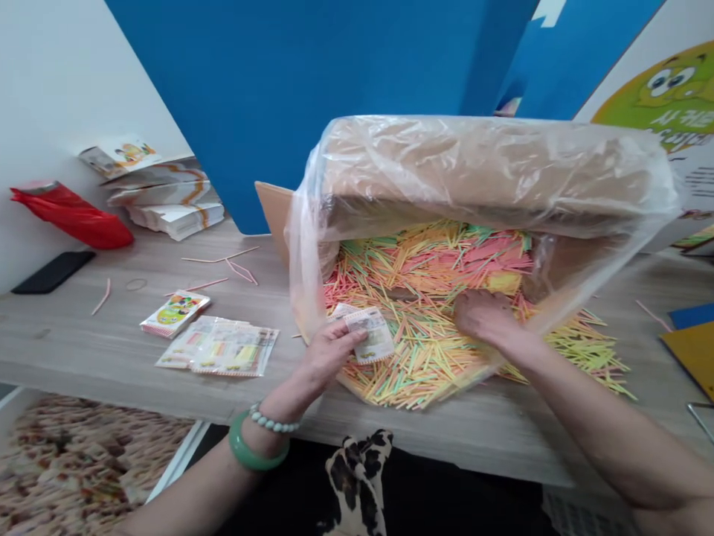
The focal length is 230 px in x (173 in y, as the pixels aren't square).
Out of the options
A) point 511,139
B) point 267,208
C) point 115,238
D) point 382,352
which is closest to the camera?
point 511,139

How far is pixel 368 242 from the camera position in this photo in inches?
19.85

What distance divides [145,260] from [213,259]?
16.7 centimetres

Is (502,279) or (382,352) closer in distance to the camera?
(382,352)

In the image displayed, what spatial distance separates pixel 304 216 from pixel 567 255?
0.404 metres

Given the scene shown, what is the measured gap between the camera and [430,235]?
48.5 centimetres

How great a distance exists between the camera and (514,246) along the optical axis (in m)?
0.468

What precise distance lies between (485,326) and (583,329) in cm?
26.9

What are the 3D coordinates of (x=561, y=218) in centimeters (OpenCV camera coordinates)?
(24.1, -7.7, 28.1)

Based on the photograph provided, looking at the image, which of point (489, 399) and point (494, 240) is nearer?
point (489, 399)

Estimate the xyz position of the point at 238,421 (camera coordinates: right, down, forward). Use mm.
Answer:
(-132, 225, 248)

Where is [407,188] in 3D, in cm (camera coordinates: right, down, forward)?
(5.9, -12.5, 28.1)

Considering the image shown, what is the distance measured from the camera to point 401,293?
476 millimetres

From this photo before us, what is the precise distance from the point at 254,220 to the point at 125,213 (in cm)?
44.8

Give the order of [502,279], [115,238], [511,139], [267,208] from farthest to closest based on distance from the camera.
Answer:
[115,238]
[502,279]
[267,208]
[511,139]

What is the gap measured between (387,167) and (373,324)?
0.267 meters

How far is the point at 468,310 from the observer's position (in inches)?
14.88

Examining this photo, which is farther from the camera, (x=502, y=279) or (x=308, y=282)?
(x=502, y=279)

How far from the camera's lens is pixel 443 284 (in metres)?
0.477

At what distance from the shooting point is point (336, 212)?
297 mm

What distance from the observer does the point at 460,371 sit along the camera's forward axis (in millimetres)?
359

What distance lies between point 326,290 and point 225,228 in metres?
0.474

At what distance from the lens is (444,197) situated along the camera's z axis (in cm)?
28.6
